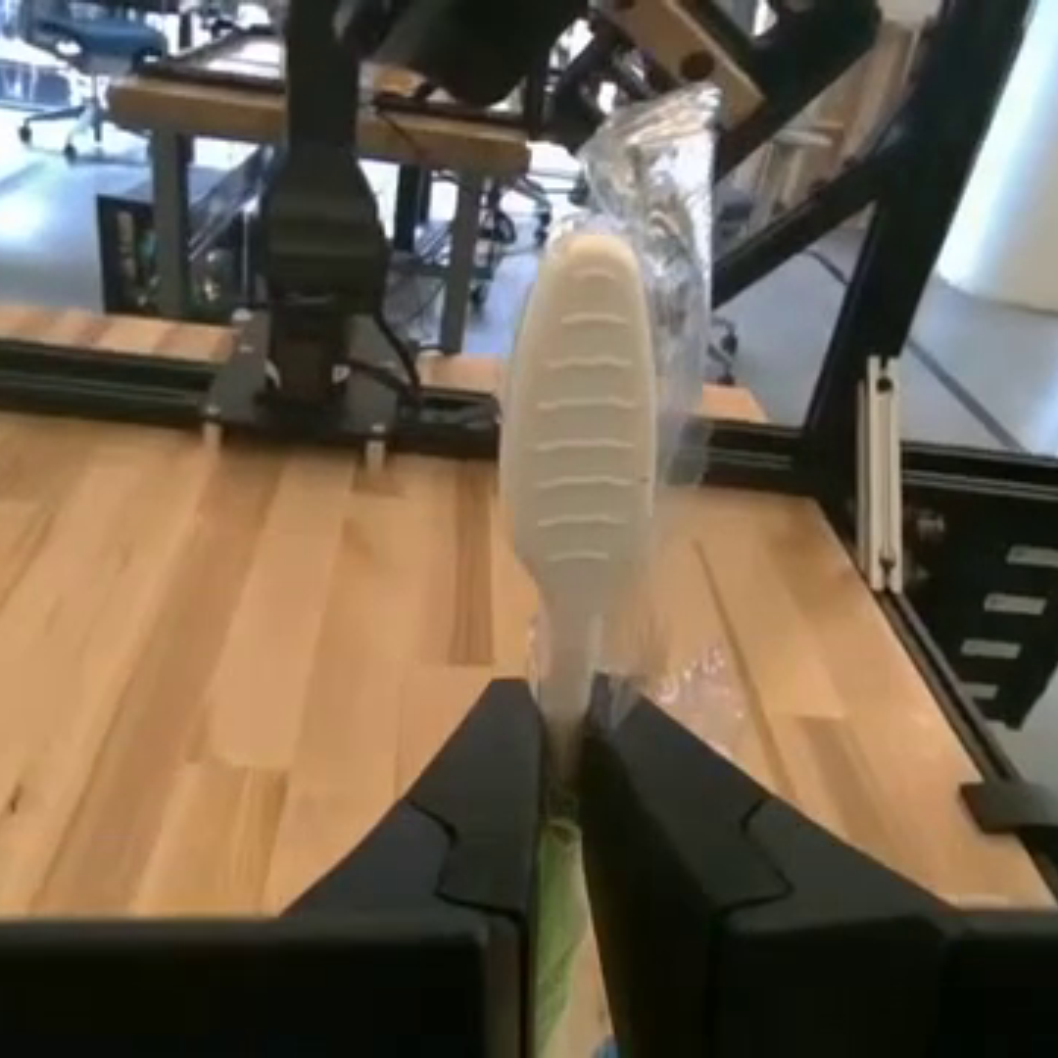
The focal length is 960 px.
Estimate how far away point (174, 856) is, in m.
0.354
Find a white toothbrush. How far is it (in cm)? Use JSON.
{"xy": [580, 371], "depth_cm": 7.7}
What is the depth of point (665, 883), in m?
0.068
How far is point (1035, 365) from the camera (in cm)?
360.7
